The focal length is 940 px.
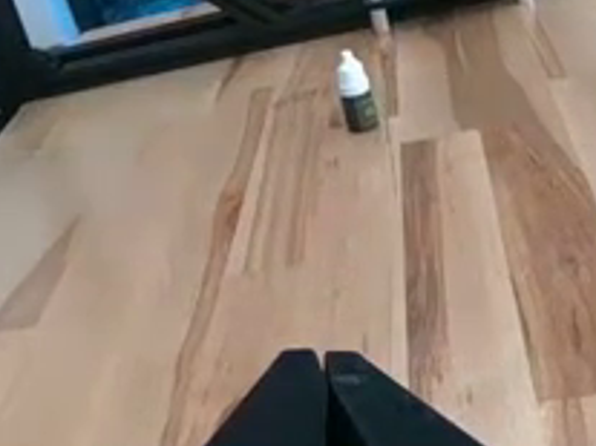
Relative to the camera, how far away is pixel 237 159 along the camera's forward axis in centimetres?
54.3

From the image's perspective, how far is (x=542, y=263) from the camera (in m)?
0.38

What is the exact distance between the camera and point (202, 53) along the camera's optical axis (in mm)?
751

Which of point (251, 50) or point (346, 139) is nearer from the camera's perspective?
point (346, 139)

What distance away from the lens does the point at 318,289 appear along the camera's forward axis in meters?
0.40

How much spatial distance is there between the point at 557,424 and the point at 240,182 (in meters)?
0.26

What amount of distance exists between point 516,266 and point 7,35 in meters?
0.52

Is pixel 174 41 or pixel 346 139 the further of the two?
pixel 174 41

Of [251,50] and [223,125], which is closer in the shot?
[223,125]

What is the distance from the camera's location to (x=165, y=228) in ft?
1.59

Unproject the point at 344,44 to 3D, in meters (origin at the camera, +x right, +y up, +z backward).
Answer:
(0.033, 0.132, -0.697)

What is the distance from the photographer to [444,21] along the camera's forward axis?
67.2 cm

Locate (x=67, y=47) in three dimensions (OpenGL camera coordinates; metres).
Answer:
(-0.203, 0.154, -0.806)

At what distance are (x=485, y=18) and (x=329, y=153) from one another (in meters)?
0.20

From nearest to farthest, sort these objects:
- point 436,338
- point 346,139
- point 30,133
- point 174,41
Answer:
point 436,338 < point 346,139 < point 30,133 < point 174,41

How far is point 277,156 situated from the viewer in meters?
0.53

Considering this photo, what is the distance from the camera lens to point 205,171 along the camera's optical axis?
541mm

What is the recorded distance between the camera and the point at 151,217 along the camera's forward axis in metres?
0.51

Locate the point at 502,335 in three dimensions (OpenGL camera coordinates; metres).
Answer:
(0.074, -0.041, -0.346)

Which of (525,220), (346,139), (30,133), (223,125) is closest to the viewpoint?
(525,220)

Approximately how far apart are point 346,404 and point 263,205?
0.40 m

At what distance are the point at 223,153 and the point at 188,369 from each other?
212 millimetres

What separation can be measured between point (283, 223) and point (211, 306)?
7.3 cm
